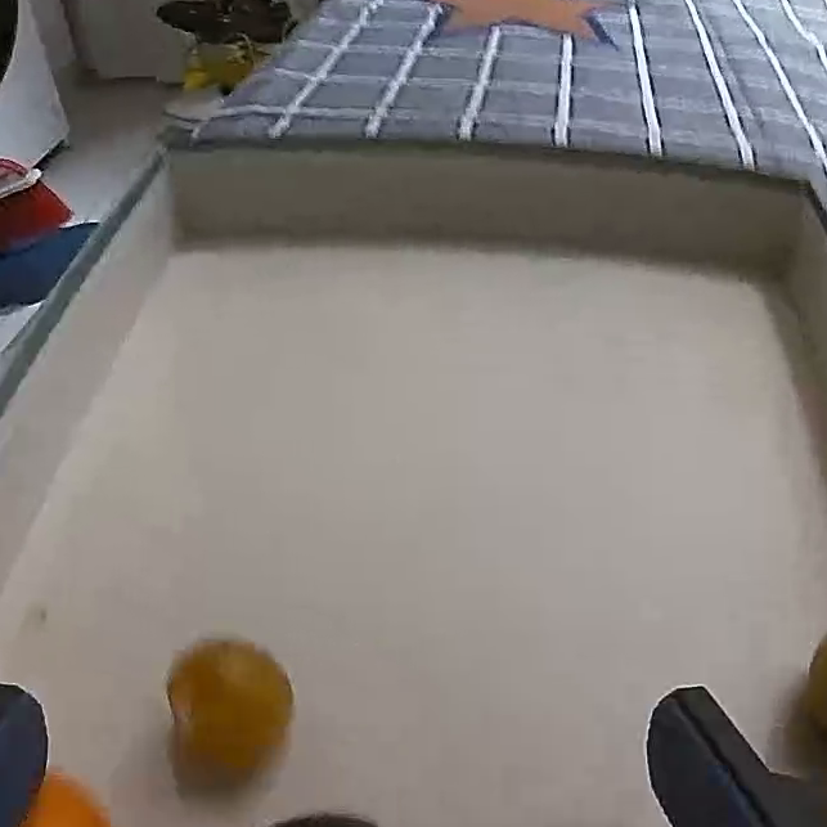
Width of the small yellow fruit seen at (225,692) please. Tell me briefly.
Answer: Just about 2.1cm.
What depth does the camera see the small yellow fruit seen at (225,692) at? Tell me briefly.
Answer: 12.7cm or so.
